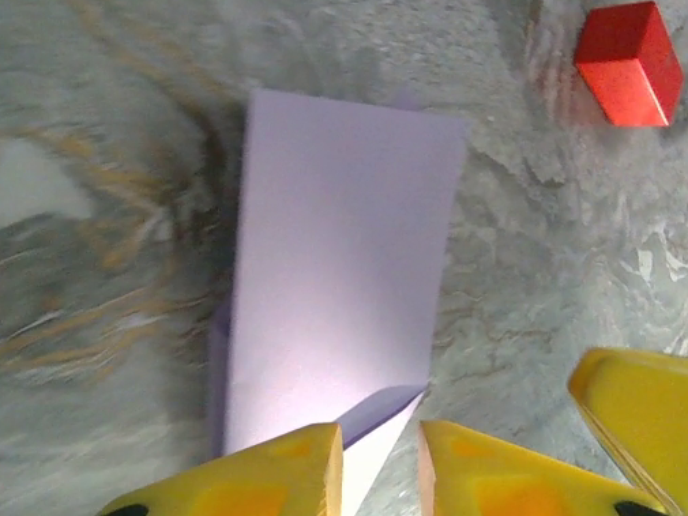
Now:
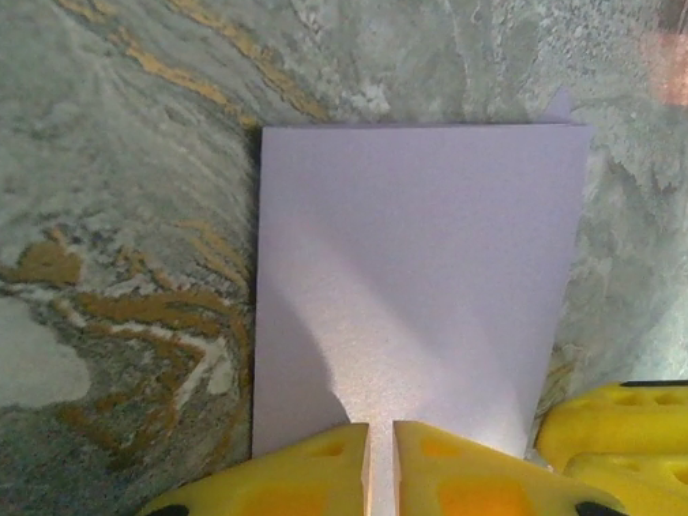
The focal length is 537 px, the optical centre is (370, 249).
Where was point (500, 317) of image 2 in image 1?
[378, 247]
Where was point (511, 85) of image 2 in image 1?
[361, 86]
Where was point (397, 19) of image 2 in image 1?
[265, 44]
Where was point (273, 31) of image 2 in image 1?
[188, 47]
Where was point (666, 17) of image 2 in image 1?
[508, 50]
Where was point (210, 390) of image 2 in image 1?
[158, 236]
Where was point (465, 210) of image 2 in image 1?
[331, 162]
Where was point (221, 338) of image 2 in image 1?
[166, 206]
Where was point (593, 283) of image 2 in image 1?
[476, 245]
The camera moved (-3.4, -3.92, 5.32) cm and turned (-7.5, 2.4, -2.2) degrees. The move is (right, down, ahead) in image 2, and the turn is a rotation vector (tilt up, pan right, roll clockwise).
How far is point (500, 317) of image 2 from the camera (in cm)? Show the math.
Match in image 1: (378, 247)
Lens distortion: small
With the camera's turn undone = (378, 247) rotated by (7.5, -2.4, 2.2) degrees = (357, 176)
Parallax in x = 357 - 500 = -143 px
Pixels from centre = 357 - 370 = -13 px
Depth = (focal length * move right - pixels from centre * move ahead) / parallax = (537 * (-3.4) - (-13) * 5.32) / (-143) = (-1825.8 - (-69.16)) / (-143) = -1756.64 / (-143) = 12.3 cm
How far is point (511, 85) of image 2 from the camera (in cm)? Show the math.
Match in image 1: (361, 86)
Lens distortion: small
With the camera's turn undone = (361, 86) rotated by (7.5, -2.4, 2.2) degrees = (345, 5)
Parallax in x = 345 - 511 = -166 px
Pixels from centre = 345 - 370 = -25 px
Depth = (focal length * move right - pixels from centre * move ahead) / parallax = (537 * (-3.4) - (-25) * 5.32) / (-166) = (-1825.8 - (-133)) / (-166) = -1692.8 / (-166) = 10.2 cm
